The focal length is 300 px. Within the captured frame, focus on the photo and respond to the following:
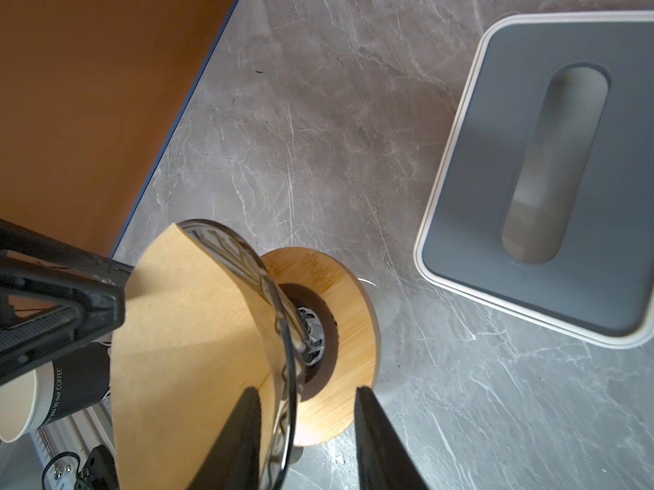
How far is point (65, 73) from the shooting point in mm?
334

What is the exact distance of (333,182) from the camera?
0.304 metres

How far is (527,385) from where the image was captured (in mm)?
226

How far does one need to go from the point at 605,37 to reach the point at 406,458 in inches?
9.70

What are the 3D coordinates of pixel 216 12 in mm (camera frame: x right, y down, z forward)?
(-171, -335, 431)

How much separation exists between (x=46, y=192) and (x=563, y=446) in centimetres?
59.8

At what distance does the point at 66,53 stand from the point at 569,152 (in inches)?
19.84

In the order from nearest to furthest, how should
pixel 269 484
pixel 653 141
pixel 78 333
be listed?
pixel 269 484 < pixel 78 333 < pixel 653 141

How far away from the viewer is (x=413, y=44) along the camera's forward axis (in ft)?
0.948

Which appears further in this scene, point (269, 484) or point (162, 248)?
point (162, 248)

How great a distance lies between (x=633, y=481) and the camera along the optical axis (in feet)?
0.661

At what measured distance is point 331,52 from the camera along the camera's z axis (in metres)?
0.324

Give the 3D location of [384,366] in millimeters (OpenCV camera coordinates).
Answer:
(50, 98, 264)

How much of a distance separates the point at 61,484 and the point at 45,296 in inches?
19.22

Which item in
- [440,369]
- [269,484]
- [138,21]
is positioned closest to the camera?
[269,484]

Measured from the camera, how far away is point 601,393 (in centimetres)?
21.1

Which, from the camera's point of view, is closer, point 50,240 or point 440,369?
point 50,240

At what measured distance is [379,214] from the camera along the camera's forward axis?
0.924 ft

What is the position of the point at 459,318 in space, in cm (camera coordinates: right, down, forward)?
(10.6, 5.5, 24.7)

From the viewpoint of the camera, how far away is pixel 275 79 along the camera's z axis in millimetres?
349

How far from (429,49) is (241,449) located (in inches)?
12.94

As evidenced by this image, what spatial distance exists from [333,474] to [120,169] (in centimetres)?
47.3

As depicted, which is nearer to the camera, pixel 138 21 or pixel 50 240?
pixel 50 240
